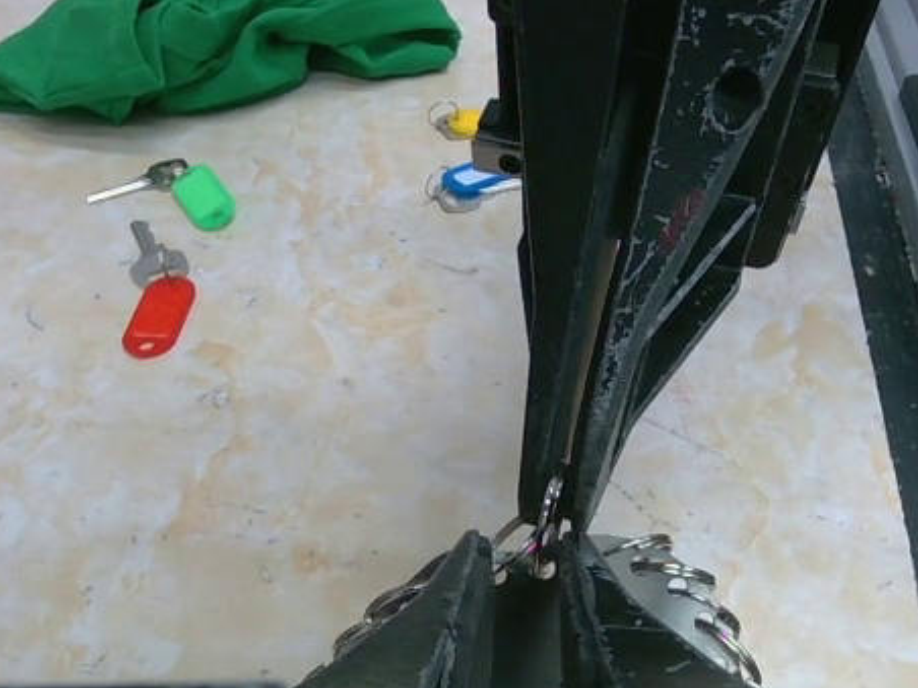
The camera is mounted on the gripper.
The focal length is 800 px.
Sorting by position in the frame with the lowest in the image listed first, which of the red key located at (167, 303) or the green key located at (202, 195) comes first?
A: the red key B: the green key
A: the red key
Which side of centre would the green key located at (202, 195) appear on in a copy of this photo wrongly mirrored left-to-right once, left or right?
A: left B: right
B: right
